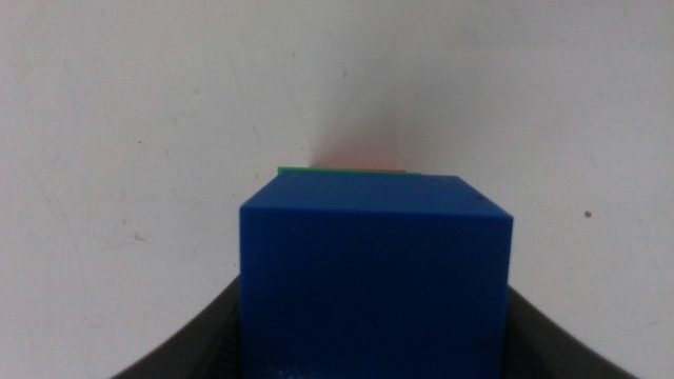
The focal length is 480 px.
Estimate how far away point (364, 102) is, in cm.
26.5
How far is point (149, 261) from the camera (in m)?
0.27
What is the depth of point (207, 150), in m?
0.27
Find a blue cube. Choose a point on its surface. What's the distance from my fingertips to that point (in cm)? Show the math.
Where the fingertips would meet: at (363, 315), depth: about 11.9 cm
Blue cube: at (375, 248), depth: about 11.5 cm
Forward = object depth - fingertip depth = 11.5 - 11.9 = -0.4 cm
Right of the fingertips: about 0.3 cm
Down from the fingertips: about -1.7 cm
Total distance = sqrt(forward^2 + right^2 + down^2) = sqrt((-0.4)^2 + 0.3^2 + (-1.7)^2) = 1.8 cm
